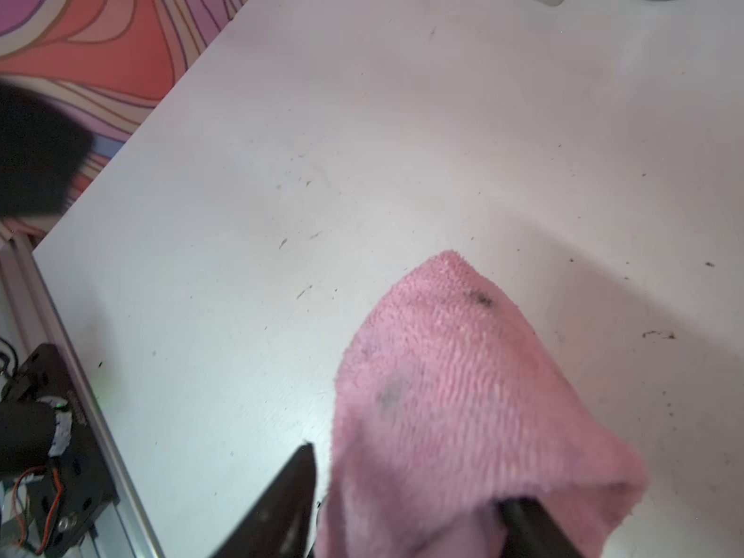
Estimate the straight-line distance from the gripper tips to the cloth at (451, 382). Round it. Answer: 3 centimetres
